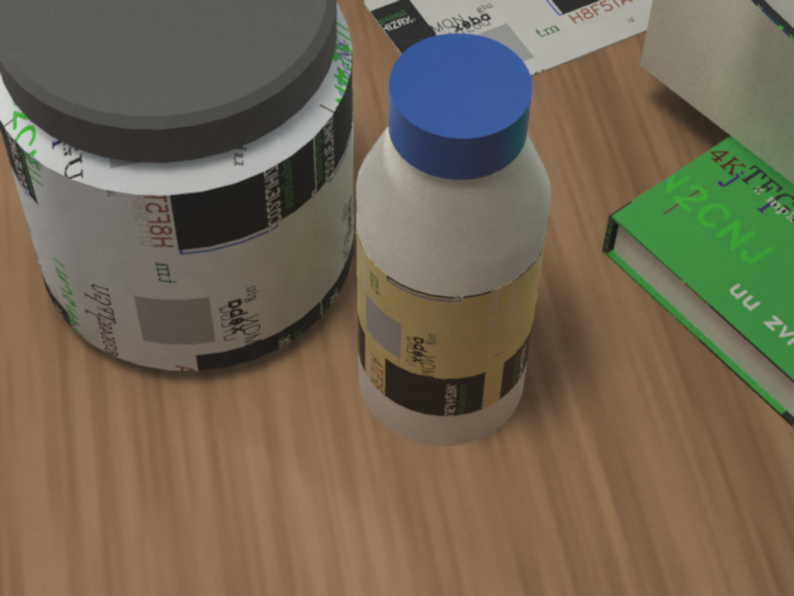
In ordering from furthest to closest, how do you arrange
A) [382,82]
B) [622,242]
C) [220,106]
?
1. [382,82]
2. [622,242]
3. [220,106]

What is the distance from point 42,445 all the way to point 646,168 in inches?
7.47

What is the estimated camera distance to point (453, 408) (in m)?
0.389

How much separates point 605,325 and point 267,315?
0.308 feet

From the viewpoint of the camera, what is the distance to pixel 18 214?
446 mm

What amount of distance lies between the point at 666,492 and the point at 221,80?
0.153 meters

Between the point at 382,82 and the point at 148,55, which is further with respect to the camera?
the point at 382,82

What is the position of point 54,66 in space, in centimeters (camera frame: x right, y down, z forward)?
(-7.6, -5.1, 34.6)

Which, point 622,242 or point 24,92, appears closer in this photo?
point 24,92

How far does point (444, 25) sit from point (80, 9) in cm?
16.2

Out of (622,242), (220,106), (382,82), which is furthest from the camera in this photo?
(382,82)

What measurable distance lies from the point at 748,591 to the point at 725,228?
10.0 centimetres

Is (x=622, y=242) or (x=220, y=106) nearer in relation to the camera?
(x=220, y=106)

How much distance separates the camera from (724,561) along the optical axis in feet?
1.265

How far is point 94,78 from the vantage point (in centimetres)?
34.4

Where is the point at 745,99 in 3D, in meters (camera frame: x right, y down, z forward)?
(0.096, -0.054, 0.430)

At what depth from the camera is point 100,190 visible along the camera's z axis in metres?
0.352

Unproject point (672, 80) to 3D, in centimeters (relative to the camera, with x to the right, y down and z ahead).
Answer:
(7.9, -6.2, 45.1)

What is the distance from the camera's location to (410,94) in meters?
0.324

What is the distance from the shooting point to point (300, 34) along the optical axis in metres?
0.352

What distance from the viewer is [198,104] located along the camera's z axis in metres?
0.340

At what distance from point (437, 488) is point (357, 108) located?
0.131m

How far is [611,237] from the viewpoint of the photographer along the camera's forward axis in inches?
17.10
